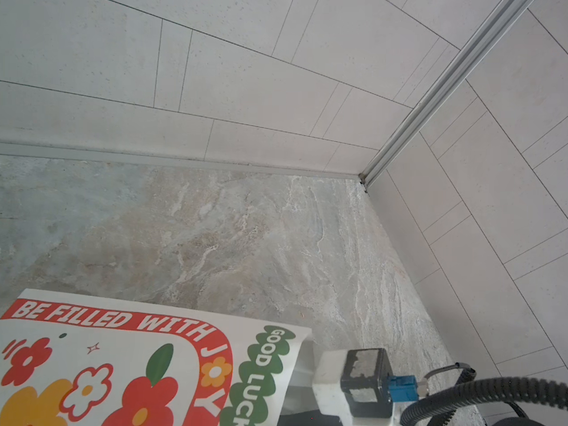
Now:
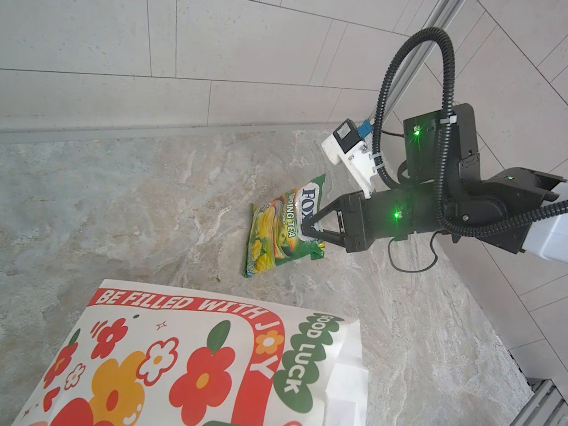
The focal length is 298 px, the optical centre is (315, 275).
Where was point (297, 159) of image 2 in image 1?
[291, 204]
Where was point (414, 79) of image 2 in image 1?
[408, 144]
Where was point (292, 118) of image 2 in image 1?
[290, 162]
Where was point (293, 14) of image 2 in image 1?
[302, 71]
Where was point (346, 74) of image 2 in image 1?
[346, 131]
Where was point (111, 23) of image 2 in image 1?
[120, 54]
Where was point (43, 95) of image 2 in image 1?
[34, 110]
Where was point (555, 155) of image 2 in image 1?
[534, 234]
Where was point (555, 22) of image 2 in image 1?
[539, 118]
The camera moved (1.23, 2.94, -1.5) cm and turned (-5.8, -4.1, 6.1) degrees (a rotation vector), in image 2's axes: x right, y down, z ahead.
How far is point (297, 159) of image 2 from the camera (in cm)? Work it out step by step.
Match in image 1: (291, 204)
Lens distortion: small, but non-square pixels can throw off triangulation
Depth: about 63.2 cm
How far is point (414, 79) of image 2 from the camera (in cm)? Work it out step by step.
Match in image 1: (408, 144)
Lens distortion: small, but non-square pixels can throw off triangulation
Depth: about 72.4 cm
